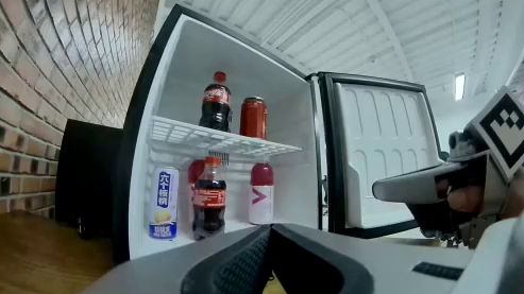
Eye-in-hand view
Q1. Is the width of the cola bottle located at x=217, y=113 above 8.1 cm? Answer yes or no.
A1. No.

